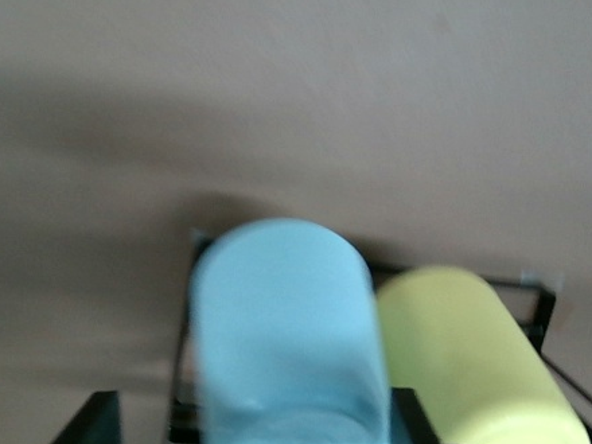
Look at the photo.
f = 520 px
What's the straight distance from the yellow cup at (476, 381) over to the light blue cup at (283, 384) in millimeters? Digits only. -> 72
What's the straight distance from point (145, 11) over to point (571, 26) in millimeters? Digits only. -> 239
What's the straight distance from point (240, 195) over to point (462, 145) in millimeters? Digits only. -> 135
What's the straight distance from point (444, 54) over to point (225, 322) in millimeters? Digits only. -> 201
